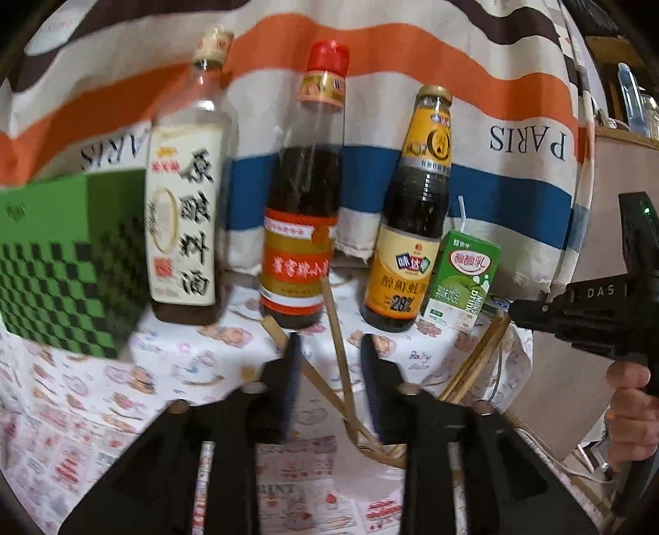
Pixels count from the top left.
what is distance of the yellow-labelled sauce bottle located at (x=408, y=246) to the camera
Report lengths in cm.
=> 21.3 centimeters
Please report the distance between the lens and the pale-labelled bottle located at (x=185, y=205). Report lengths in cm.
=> 15.8 centimeters
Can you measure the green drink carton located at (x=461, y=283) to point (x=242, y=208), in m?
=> 0.239 meters
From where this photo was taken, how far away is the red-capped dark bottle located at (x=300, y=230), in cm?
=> 19.0 centimeters
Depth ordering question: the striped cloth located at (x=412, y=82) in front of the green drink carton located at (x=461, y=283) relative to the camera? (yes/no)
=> yes
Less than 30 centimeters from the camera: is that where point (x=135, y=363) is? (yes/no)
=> yes
